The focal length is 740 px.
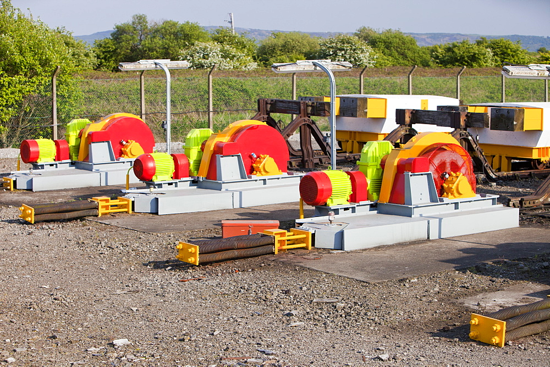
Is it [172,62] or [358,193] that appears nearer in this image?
[358,193]

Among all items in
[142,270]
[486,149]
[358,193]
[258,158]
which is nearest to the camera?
[142,270]

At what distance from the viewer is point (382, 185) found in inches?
420

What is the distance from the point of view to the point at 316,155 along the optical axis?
18.5m

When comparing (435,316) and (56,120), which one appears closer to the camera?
(435,316)

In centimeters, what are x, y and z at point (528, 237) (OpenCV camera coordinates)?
(347, 73, 1012)

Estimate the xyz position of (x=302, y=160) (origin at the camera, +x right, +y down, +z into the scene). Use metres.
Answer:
(0.66, -0.55, 17.53)

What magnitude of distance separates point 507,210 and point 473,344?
17.5 ft

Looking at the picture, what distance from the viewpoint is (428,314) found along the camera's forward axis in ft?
22.1

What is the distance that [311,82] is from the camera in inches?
1220

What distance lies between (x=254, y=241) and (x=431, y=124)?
6.67 meters

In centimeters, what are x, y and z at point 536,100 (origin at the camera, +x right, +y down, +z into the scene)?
(1195, -378, 3384)

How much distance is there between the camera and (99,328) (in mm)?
6367

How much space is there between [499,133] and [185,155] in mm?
6784

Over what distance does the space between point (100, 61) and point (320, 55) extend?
1596cm

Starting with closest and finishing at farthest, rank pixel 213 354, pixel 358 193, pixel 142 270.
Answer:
pixel 213 354 < pixel 142 270 < pixel 358 193

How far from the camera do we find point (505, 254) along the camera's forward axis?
9.04 m

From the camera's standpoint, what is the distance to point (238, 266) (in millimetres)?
8594

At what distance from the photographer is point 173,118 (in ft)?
83.0

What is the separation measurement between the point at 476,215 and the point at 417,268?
2491mm

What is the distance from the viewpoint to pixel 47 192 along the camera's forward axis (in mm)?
14609

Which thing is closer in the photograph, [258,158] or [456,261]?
[456,261]

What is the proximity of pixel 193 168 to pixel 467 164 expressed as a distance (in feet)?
16.2
